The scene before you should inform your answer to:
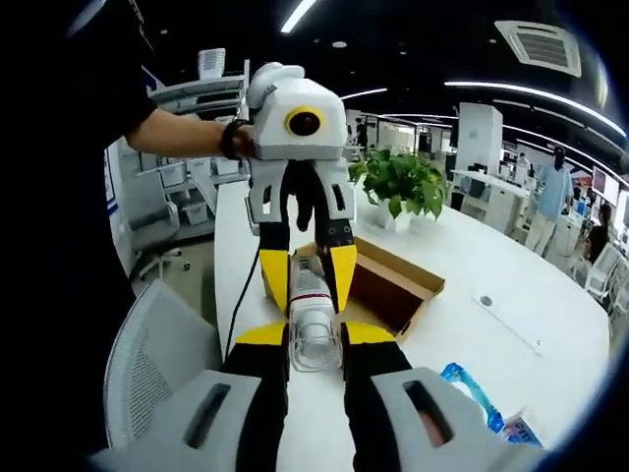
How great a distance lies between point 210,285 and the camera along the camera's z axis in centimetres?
156.9

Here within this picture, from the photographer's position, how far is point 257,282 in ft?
1.627

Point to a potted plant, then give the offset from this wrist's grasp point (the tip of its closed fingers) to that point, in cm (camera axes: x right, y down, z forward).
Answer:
[398, 182], offset (25.8, -21.8, 49.6)

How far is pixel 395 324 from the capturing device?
0.365 meters

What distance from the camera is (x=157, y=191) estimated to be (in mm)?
1481

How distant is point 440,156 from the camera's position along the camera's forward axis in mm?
4701

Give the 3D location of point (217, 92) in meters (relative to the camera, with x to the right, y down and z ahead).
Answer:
(-1.232, -1.762, 1.969)

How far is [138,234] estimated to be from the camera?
1.354m

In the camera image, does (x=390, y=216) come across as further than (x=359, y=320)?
Yes

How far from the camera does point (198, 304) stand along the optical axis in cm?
135.6

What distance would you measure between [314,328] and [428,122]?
259.62 inches

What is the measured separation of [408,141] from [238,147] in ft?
20.718

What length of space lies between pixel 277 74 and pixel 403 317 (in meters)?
0.415

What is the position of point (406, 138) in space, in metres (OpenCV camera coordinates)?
(2.680, -2.783, 5.255)

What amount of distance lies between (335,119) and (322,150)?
0.031 metres

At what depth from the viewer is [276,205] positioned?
0.162 meters

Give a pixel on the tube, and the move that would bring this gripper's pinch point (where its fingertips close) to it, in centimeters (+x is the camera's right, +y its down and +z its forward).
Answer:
(313, 320), offset (-1.3, -0.6, -1.9)

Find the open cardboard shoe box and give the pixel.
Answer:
[398, 280]

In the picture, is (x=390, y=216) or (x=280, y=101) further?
(x=390, y=216)

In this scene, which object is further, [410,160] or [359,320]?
[410,160]
